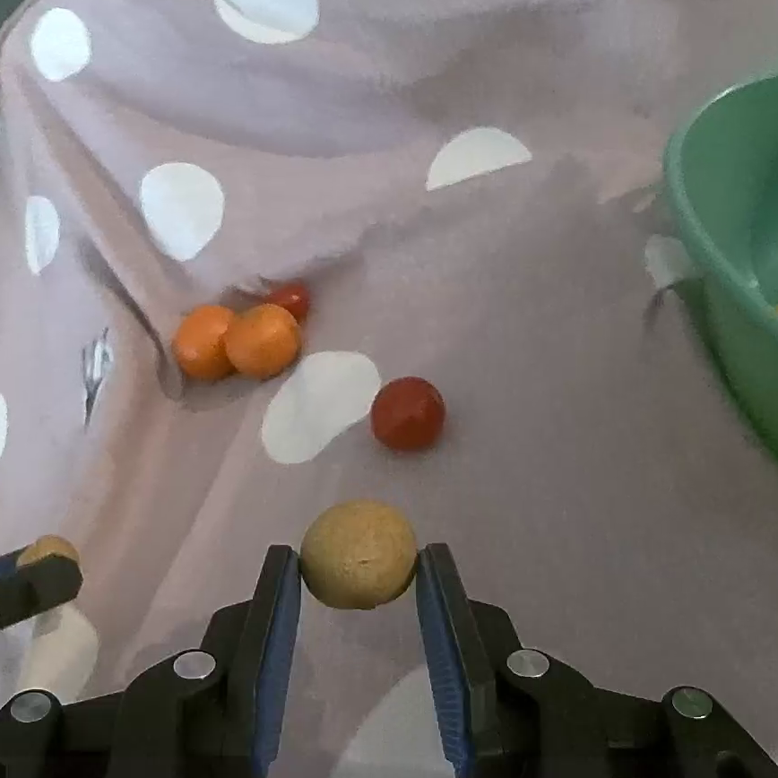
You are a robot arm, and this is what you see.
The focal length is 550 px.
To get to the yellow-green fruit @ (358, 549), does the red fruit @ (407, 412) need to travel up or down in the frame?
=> down
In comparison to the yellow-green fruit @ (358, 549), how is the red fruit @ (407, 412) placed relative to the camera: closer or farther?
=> farther
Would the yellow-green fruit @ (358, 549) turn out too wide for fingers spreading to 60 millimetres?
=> no
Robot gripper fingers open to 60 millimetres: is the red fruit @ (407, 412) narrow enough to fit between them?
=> yes
